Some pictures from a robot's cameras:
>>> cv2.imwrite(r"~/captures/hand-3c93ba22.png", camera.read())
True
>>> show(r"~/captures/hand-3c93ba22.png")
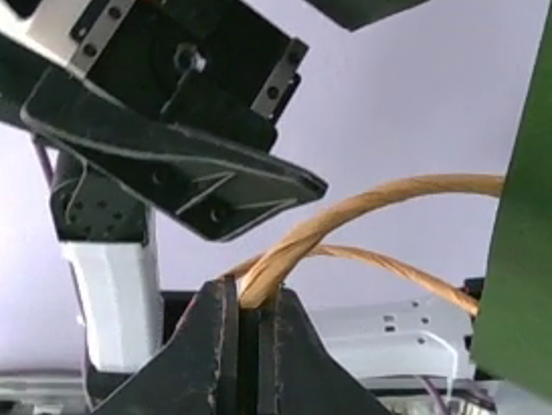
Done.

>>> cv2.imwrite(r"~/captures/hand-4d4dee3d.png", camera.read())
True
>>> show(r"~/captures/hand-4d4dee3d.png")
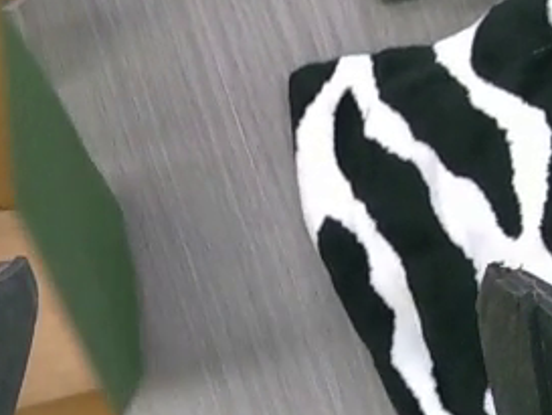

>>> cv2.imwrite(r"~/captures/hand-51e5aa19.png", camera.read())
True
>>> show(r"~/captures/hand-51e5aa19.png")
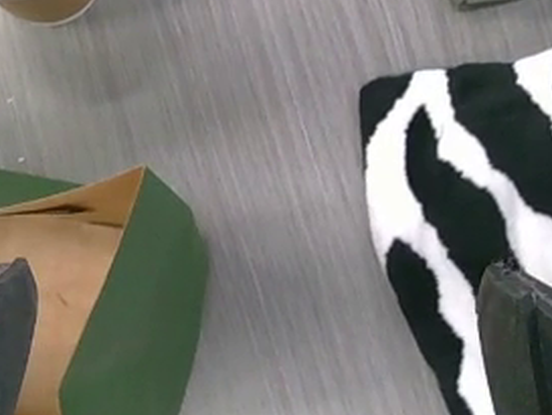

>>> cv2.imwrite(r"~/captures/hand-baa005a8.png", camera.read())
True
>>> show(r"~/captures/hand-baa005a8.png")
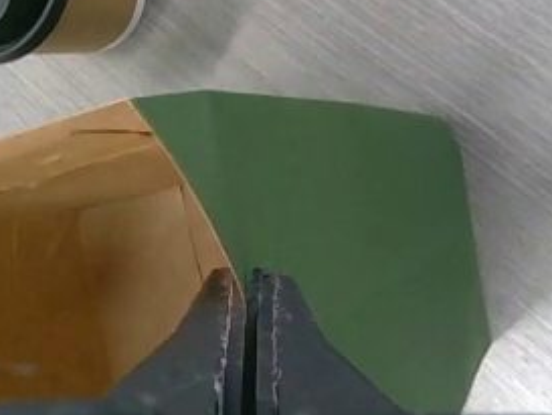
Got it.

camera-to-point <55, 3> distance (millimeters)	335
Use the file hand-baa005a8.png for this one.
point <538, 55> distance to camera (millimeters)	352
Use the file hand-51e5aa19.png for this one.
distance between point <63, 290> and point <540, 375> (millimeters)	350
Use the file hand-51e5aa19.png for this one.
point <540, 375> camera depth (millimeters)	120
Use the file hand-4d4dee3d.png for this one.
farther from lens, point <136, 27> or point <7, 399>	point <136, 27>
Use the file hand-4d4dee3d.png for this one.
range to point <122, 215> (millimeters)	439
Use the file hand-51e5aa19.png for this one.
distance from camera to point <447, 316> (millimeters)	422
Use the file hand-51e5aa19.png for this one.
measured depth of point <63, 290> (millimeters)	432
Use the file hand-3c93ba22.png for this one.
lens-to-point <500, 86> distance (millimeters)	911
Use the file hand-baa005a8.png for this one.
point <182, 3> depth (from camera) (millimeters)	412
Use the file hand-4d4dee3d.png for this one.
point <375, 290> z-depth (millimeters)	433
